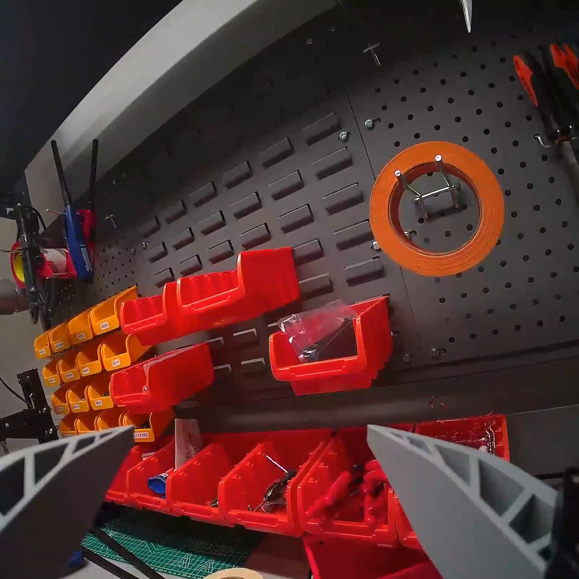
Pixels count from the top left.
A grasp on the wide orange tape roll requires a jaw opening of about 113 millimetres.
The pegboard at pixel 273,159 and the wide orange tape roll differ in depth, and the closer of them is the wide orange tape roll.
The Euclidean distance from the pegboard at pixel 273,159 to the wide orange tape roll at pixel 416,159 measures 261 millimetres.
